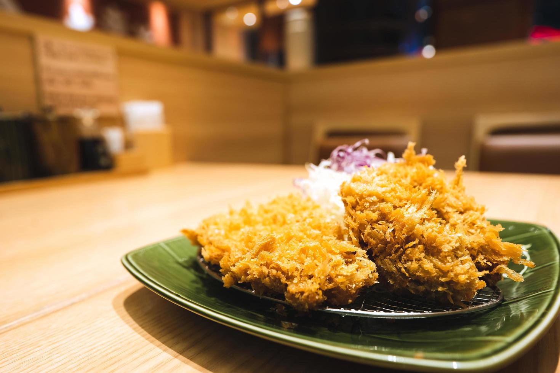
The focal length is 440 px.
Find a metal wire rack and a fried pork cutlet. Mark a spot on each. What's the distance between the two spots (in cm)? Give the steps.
Metal wire rack: at (387, 301), depth ≈ 24.5 cm
Fried pork cutlet: at (426, 230), depth ≈ 24.7 cm
Difference across the image ≈ 4.5 cm
Depth difference = 24.7 - 24.5 = 0.2 cm
Distance = √(difference across the image² + depth difference²) = √(4.5² + 0.2²) = 4.5 cm
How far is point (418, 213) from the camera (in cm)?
25.2
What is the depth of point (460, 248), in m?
0.24
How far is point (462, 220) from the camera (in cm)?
26.8
